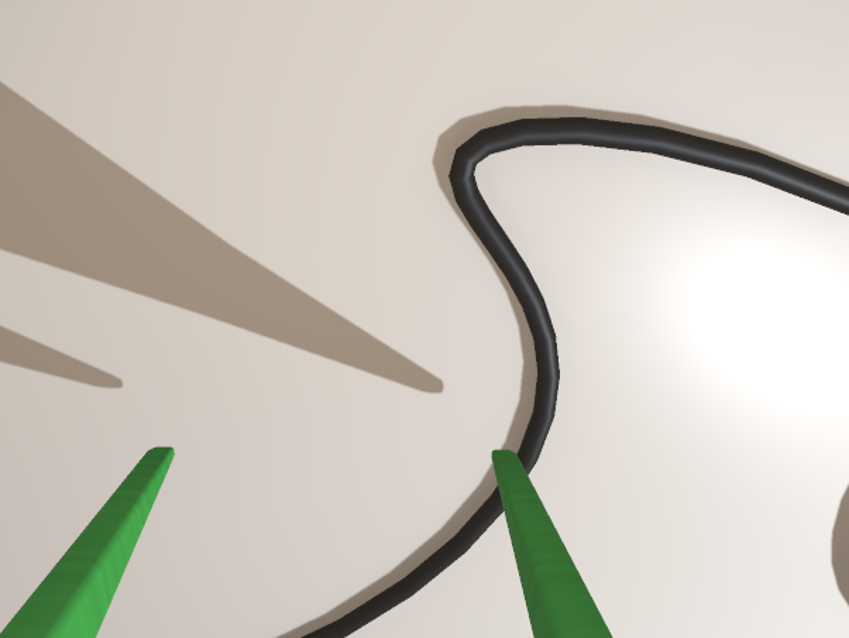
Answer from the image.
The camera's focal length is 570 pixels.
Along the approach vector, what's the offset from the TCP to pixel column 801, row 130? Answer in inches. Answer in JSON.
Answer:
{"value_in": 0.6}
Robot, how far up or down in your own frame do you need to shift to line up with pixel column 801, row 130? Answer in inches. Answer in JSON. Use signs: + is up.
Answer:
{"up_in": 3.1}
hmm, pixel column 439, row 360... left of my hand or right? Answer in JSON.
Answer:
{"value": "right"}
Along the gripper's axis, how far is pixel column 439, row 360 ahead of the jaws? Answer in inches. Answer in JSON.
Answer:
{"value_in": 0.7}
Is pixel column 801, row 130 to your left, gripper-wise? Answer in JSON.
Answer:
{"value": false}
